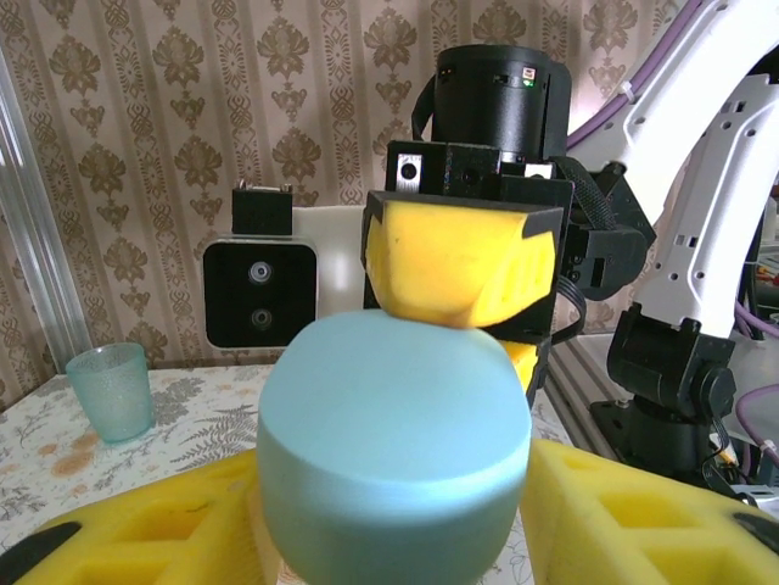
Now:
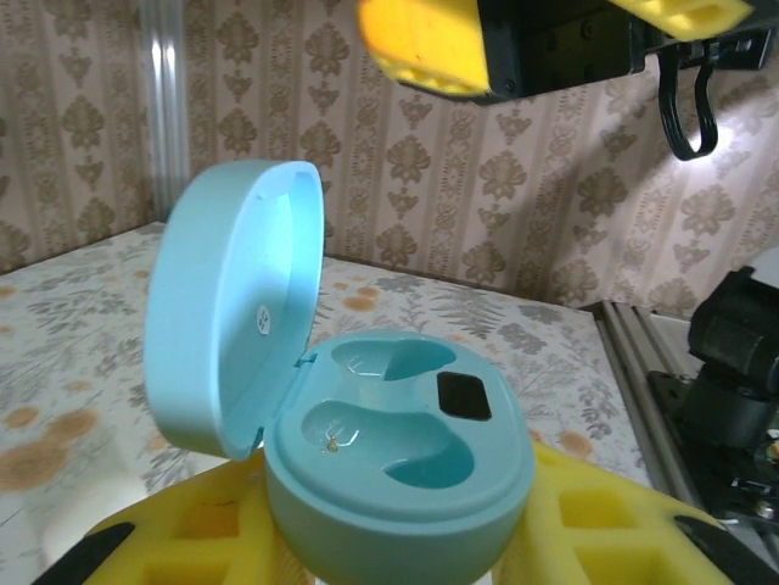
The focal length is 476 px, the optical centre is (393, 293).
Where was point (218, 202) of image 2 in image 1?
moved
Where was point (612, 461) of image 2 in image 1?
hidden
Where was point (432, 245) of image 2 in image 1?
hidden
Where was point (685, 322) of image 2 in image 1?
[608, 336]
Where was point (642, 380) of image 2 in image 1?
[585, 414]
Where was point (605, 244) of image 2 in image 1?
hidden
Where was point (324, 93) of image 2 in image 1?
[207, 203]
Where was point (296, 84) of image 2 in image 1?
[176, 201]
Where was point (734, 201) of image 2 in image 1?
hidden
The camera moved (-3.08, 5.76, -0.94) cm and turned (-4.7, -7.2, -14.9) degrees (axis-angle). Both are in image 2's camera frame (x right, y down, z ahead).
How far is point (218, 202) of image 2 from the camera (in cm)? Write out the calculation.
Match in image 1: it moved, so can't triangulate
Depth ≈ 5.4 cm
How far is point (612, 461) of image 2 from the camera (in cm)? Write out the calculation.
Match in image 1: hidden, so can't triangulate
Depth ≈ 39.1 cm
